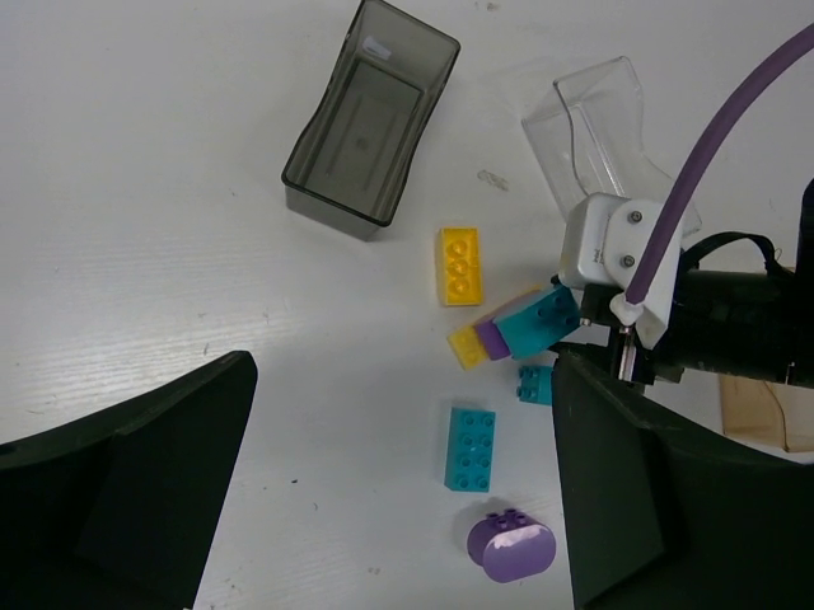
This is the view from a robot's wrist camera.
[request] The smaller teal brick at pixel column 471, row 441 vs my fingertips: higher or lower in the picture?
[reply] lower
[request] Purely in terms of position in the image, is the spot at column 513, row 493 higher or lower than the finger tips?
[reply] lower
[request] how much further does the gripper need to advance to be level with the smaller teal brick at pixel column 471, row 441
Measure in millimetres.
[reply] 87
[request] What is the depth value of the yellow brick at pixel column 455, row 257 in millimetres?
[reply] 405
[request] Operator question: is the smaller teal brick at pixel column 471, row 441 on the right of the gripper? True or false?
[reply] true
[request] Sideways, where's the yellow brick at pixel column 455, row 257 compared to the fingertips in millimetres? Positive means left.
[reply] -44
